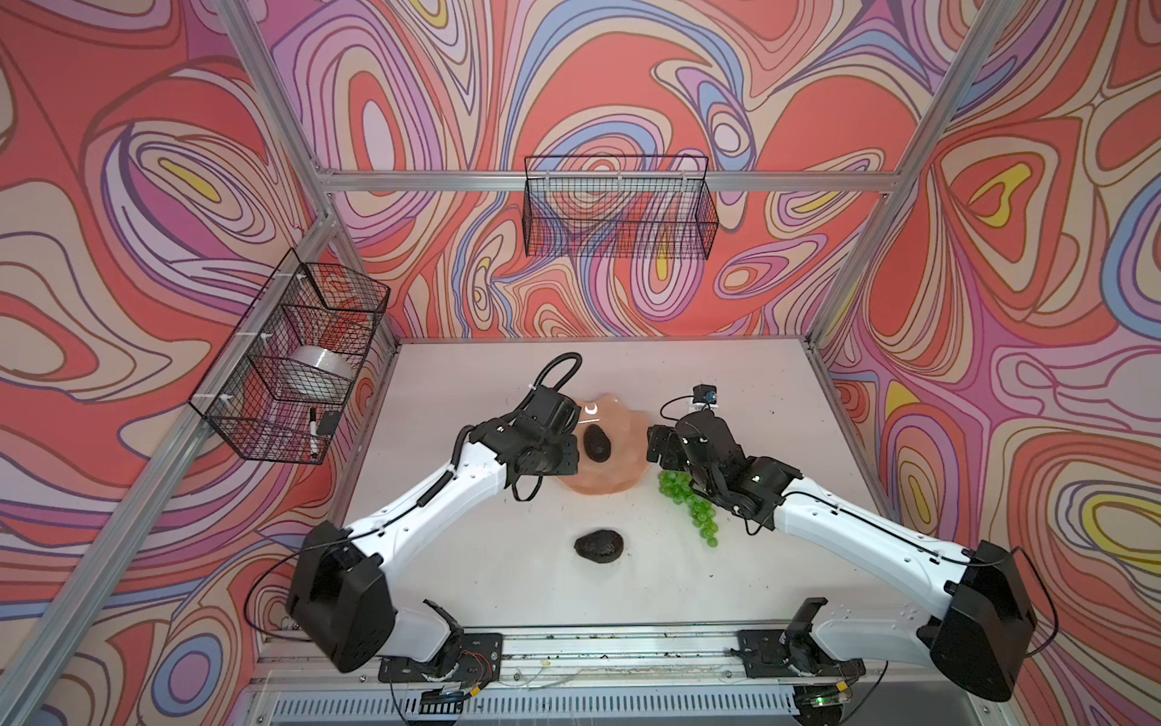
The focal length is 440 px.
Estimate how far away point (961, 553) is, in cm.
44.1
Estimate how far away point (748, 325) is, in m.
1.265
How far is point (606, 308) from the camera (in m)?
1.208
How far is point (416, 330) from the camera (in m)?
1.246
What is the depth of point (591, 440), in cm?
97.7
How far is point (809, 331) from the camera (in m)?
1.268
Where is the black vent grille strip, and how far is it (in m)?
(736, 702), 0.716 m
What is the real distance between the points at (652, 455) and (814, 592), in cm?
44.1
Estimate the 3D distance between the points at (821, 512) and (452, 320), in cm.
100.9
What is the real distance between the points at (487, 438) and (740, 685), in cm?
59.4
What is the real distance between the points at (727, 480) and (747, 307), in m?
0.740
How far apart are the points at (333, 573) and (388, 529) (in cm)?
8.1
